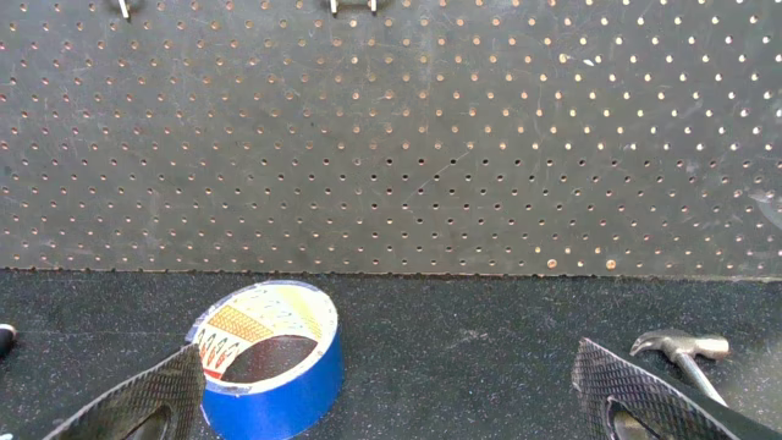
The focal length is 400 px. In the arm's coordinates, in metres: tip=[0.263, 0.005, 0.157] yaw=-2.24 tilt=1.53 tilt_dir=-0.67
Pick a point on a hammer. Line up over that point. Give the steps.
Hammer: at (682, 352)
Spot straight below the gripper: below the image
Gap right in the image ≈ 0.195 m
Gap up in the image ≈ 0.120 m
Image right, in the arm's axes = (cos(yaw), sin(yaw)) = (cos(-2.24), sin(-2.24)) = (-0.620, -0.784)
Image up, in the arm's axes = (-sin(yaw), cos(yaw)) = (0.784, -0.620)
Move = gap right × image right + gap up × image up = 0.195 × (-0.620, -0.784) + 0.120 × (0.784, -0.620) = (-0.027, -0.227) m
Target = tip + move = (0.263, 0.005) + (-0.027, -0.227) = (0.236, -0.222) m
Distance to move = √((-0.027)² + (-0.227)²) = 0.229 m
Lined up before the move (within 0.02 m)? 0.229 ≥ 0.02, so no
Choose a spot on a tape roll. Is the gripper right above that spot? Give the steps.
Tape roll: at (270, 358)
Spot straight below the gripper: below the image
Gap right in the image ≈ -0.088 m
Gap up in the image ≈ 0.124 m
Image right, in the arm's axes = (cos(yaw), sin(yaw)) = (cos(-2.24), sin(-2.24)) = (-0.620, -0.784)
Image up, in the arm's axes = (-sin(yaw), cos(yaw)) = (0.784, -0.620)
Move = gap right × image right + gap up × image up = -0.088 × (-0.620, -0.784) + 0.124 × (0.784, -0.620) = (0.152, -0.008) m
Target = tip + move = (0.263, 0.005) + (0.152, -0.008) = (0.415, -0.003) m
Distance to move = √(0.152² + (-0.008)²) = 0.152 m
Lined up (within 0.02 m)? 0.152 ≥ 0.02, so no
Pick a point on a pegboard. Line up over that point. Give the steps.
Pegboard: at (391, 146)
Spot straight below the gripper: below the image
Gap right in the image ≈ -0.002 m
Gap up in the image ≈ 0.235 m
Image right, in the arm's axes = (cos(yaw), sin(yaw)) = (cos(-2.24), sin(-2.24)) = (-0.620, -0.784)
Image up, in the arm's axes = (-sin(yaw), cos(yaw)) = (0.784, -0.620)
Move = gap right × image right + gap up × image up = -0.002 × (-0.620, -0.784) + 0.235 × (0.784, -0.620) = (0.185, -0.144) m
Target = tip + move = (0.263, 0.005) + (0.185, -0.144) = (0.448, -0.139) m
Distance to move = √(0.185² + (-0.144)²) = 0.234 m
Lined up before the move (within 0.02 m)? 0.234 ≥ 0.02, so no
